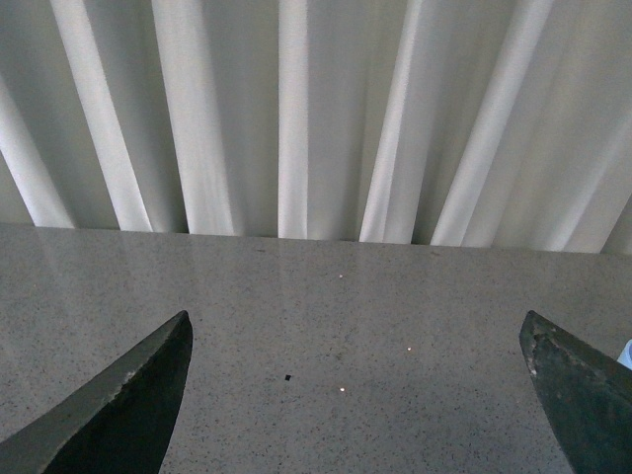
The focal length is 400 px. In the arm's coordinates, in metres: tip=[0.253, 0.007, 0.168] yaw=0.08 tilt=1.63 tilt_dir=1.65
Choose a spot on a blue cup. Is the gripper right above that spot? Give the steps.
Blue cup: pixel (626, 355)
Going straight down, the gripper lands: below the picture
Gap right in the picture ≈ 0.272 m
Gap up in the picture ≈ 0.181 m
Picture right, in the arm's axes = (cos(yaw), sin(yaw)) = (cos(0.08), sin(0.08)) = (0.997, 0.080)
Picture up, in the arm's axes = (-sin(yaw), cos(yaw)) = (-0.080, 0.997)
Move = gap right * picture right + gap up * picture up = 0.272 * (0.997, 0.080) + 0.181 * (-0.080, 0.997) = (0.257, 0.202) m
New position = tip + move = (0.253, 0.007) + (0.257, 0.202) = (0.510, 0.209) m
Length of the move = sqrt(0.257^2 + 0.202^2) = 0.327 m
Lined up (within 0.02 m)? 0.327 >= 0.02, so no
